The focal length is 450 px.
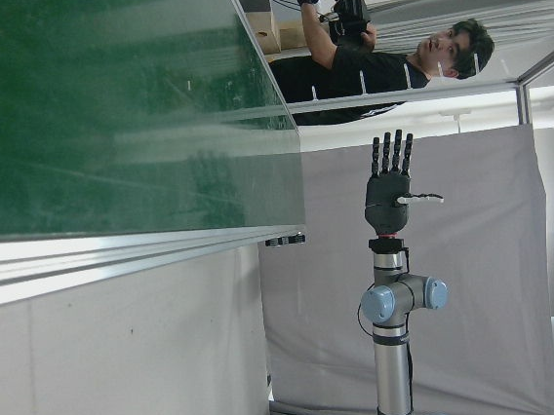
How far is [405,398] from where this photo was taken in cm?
95.4

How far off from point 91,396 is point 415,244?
3.969 ft

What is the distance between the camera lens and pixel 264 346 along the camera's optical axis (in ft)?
5.183

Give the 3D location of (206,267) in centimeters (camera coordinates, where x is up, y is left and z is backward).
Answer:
(-13.4, 15.8, -100.3)

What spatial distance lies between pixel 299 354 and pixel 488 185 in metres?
0.858

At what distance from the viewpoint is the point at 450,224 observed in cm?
152.5

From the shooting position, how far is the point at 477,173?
153.5 cm

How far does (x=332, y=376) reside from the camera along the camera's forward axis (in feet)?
5.048

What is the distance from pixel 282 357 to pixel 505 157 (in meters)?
1.021

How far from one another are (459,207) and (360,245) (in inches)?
13.95

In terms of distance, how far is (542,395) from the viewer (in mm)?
1447

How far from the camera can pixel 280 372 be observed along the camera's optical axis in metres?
1.562

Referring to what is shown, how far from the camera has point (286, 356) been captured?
156.8 cm

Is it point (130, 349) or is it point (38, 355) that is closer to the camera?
point (38, 355)

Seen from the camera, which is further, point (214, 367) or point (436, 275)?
point (436, 275)

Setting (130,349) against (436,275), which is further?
(436,275)

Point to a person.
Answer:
[373,57]

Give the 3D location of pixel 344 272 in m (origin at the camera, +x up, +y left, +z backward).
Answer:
(-0.226, -0.236, -1.578)
